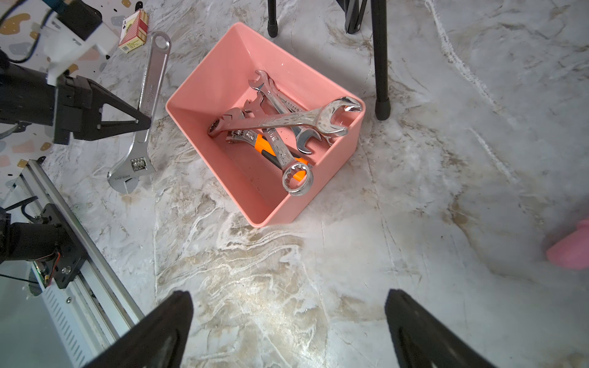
how much to move the arm left or right and up or down so it lines up with the storage box at (215, 90)
A. right 11.8cm and down 6.5cm
B. left 11.8cm and down 6.5cm
C. left 11.8cm and up 6.5cm
D. right 11.8cm and up 6.5cm
C
Tell me the along-axis distance from the gripper's tips to the storage box at (215, 90).
A. 28.0cm
B. 17.5cm
C. 6.9cm
D. 10.9cm
A
